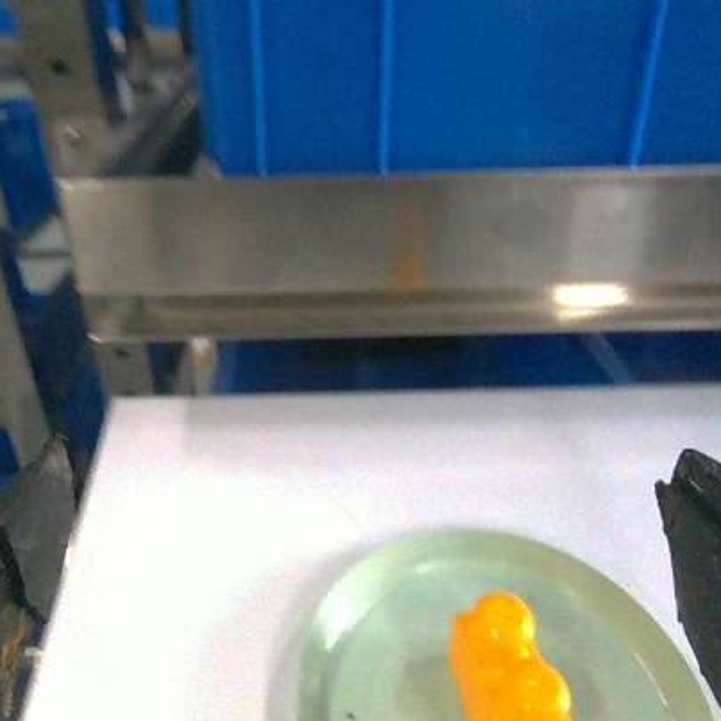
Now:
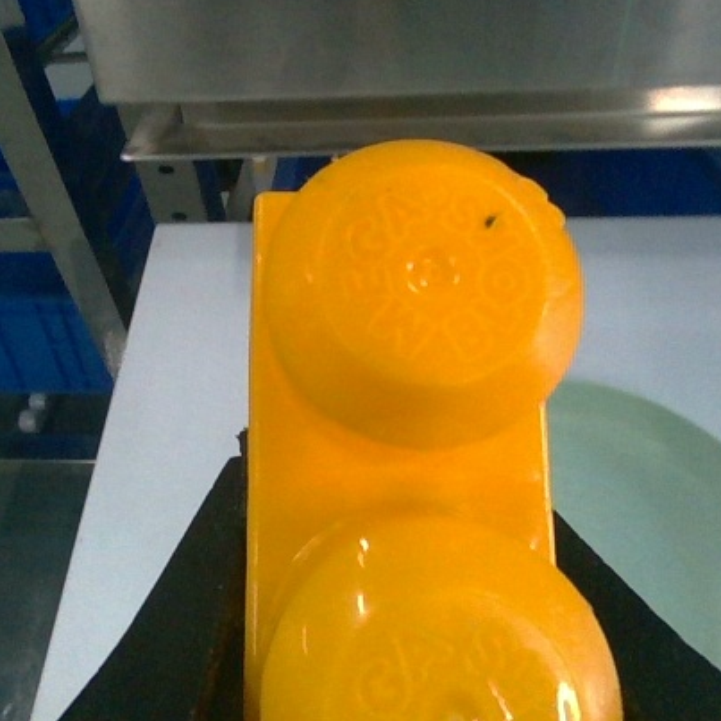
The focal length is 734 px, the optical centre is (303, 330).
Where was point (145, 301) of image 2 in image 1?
[98, 469]
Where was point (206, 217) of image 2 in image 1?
[155, 391]
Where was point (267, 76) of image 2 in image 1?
[216, 275]
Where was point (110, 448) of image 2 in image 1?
[61, 598]
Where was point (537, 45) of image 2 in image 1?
[426, 257]
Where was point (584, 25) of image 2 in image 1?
[459, 244]
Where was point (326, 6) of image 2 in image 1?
[264, 225]
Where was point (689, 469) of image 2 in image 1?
[573, 603]
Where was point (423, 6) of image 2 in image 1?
[338, 227]
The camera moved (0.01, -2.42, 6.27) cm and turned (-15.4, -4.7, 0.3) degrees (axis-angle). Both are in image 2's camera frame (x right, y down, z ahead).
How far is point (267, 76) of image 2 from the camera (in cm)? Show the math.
Match in image 1: (216, 275)
Lens distortion: small
Corrected for the turn = (216, 275) rotated by (15.4, 4.7, -0.3) degrees = (273, 69)
Disparity in y = 69 - 76 = -7 px, too small to triangulate
Depth by eye: about 33.4 cm
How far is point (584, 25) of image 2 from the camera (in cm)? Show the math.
Match in image 1: (459, 244)
Lens distortion: small
Corrected for the turn = (459, 244) rotated by (15.4, 4.7, -0.3) degrees = (536, 27)
Disparity in x = 536 - 584 = -48 px
Pixels from centre = 536 - 303 = 233 px
Depth = (focal length * move right - pixels from centre * move ahead) / disparity = (734 * 0.01 - 233 * 6.27) / (-48) = (7.34 - 1460.91) / (-48) = -1453.57 / (-48) = 30.3 cm
